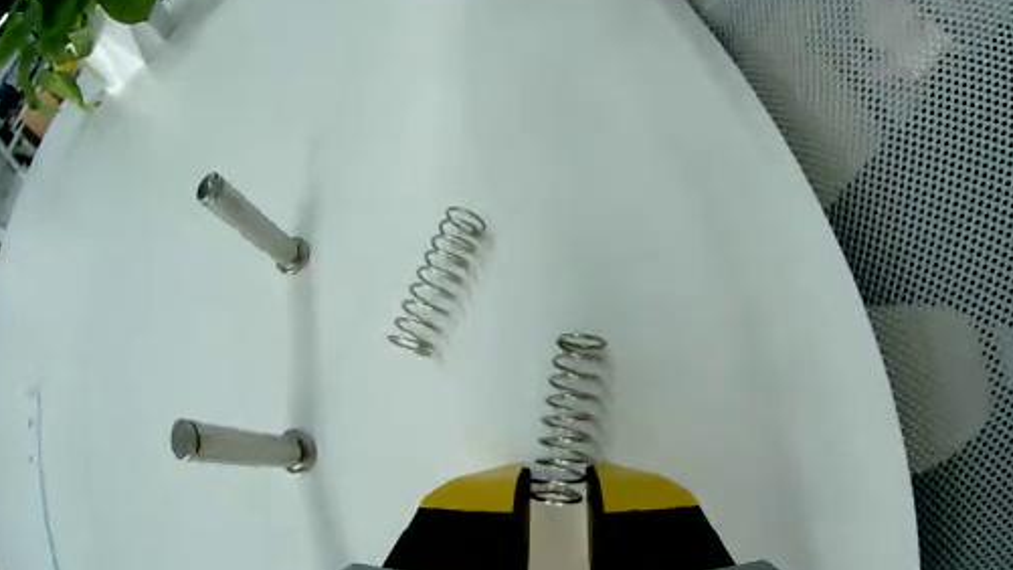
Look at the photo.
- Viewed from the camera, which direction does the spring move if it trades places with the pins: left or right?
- left
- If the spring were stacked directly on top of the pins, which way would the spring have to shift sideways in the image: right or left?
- left
